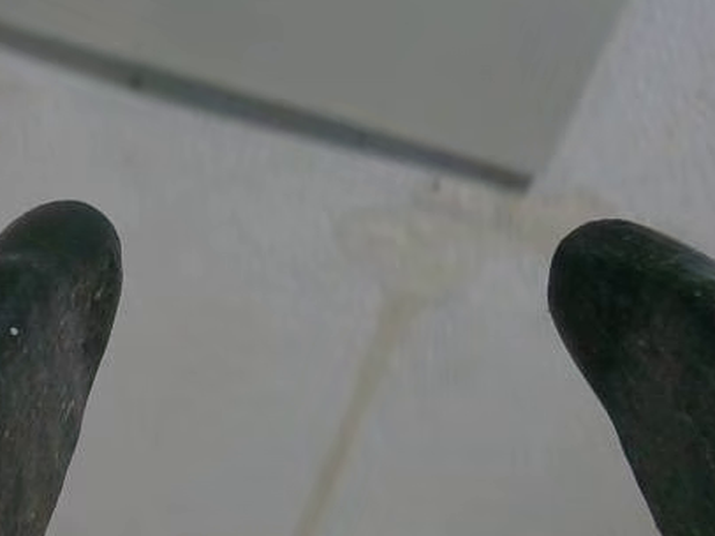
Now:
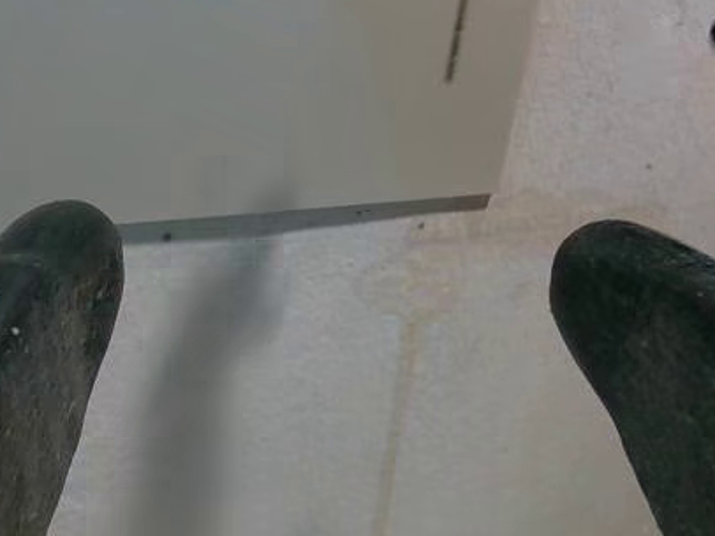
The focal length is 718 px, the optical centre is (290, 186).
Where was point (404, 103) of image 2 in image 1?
[444, 19]
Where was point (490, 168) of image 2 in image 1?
[542, 143]
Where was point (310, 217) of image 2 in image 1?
[301, 123]
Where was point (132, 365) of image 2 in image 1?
hidden
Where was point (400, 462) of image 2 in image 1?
[348, 469]
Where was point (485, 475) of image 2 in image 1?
[450, 532]
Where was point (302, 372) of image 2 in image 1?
[253, 308]
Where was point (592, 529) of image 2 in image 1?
out of view
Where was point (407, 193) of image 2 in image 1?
[427, 137]
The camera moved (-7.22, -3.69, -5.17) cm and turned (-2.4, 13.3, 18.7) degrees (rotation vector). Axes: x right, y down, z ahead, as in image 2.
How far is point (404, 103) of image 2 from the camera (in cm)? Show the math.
Match in image 1: (444, 19)
Lens distortion: small
Without the rotation = (444, 19) rotated by (2.4, -13.3, -18.7) degrees = (213, -24)
Shift in x = 213 − 404 = -191 px
Pixels from centre = 213 − 290 = -77 px
Depth = (focal length × move right − pixels from centre × move ahead) ÷ shift = (718 × (-7.22) − (-77) × (-5.17)) ÷ (-191) = (-5183.96 − 398.09) ÷ (-191) = -5582.05 ÷ (-191) = 29.2 cm
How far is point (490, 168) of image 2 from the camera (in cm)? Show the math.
Match in image 1: (542, 143)
Lens distortion: small
Without the rotation = (542, 143) rotated by (2.4, -13.3, -18.7) degrees = (339, 67)
Shift in x = 339 − 490 = -151 px
Pixels from centre = 339 − 290 = 49 px
Depth = (focal length × move right − pixels from centre × move ahead) ÷ shift = (718 × (-7.22) − 49 × (-5.17)) ÷ (-151) = (-5183.96 − (-253.33)) ÷ (-151) = -4930.63 ÷ (-151) = 32.7 cm
